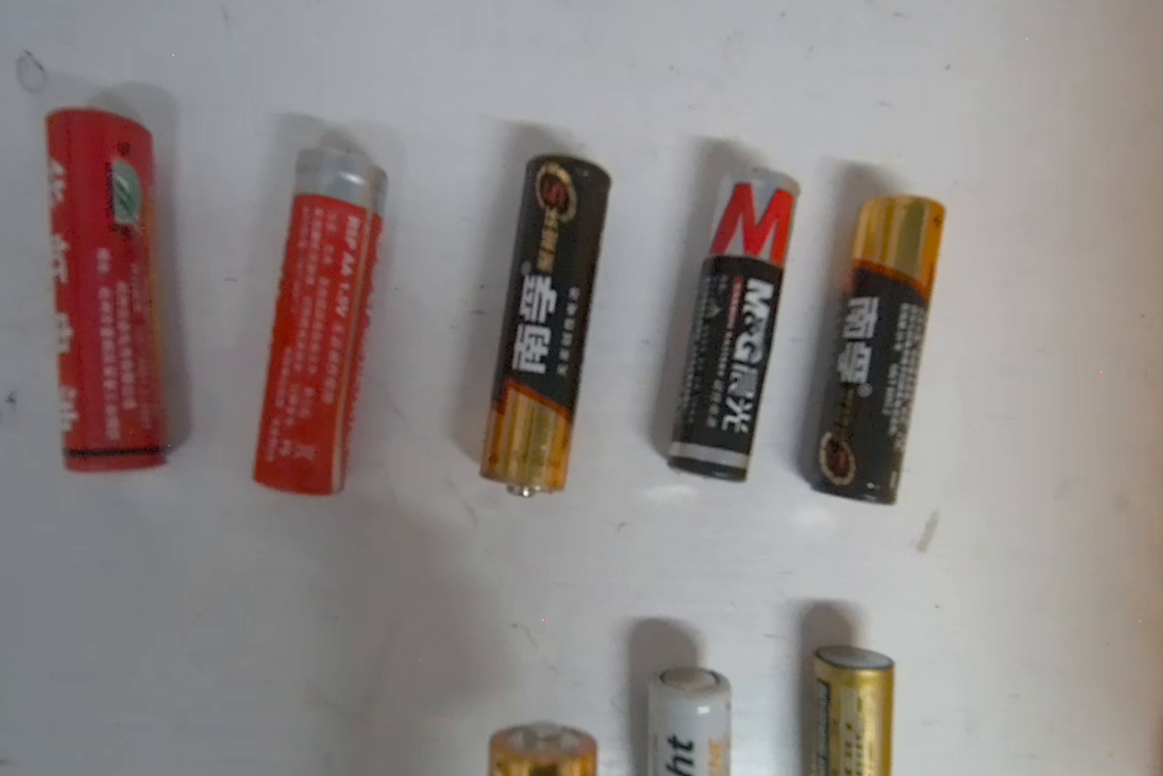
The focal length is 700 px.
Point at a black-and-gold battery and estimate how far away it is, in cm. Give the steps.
Position in the image: (537, 377)
Edge pixels: (505, 319), (586, 331)
Size in pixels = sqrt((586 - 505)^2 + (331 - 319)^2) = 82 px
Physical size ≈ 1.2 cm
Depth = focal length * physical size / size in pixels = 700 * 1.2 / 82 = 10.2 cm
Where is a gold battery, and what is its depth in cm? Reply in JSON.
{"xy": [849, 671], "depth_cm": 12.0}
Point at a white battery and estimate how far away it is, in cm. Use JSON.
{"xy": [690, 693], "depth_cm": 11.6}
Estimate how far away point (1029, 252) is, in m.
0.133
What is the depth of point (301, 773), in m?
0.117
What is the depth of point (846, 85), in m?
0.126
